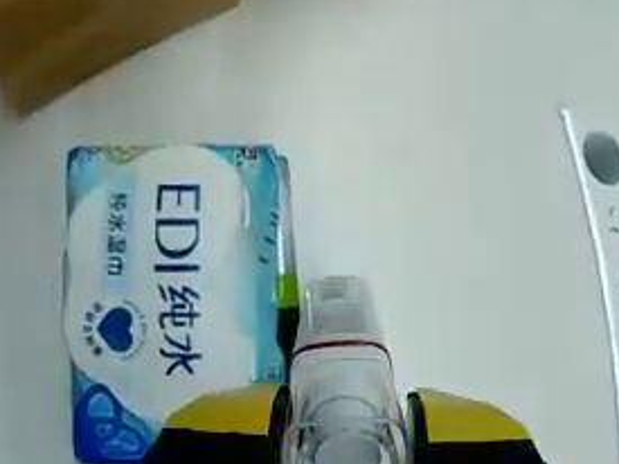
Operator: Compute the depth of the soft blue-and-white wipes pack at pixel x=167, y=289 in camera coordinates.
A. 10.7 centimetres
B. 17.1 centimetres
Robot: B
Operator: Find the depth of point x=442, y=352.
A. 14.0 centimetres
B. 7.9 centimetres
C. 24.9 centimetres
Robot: C
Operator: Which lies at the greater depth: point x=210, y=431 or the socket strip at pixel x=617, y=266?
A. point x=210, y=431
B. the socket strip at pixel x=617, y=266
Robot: B
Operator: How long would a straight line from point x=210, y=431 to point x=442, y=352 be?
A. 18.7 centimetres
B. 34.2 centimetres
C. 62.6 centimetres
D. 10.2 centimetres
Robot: A
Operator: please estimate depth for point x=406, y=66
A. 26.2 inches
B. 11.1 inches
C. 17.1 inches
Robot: B
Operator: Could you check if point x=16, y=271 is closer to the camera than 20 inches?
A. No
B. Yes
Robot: B
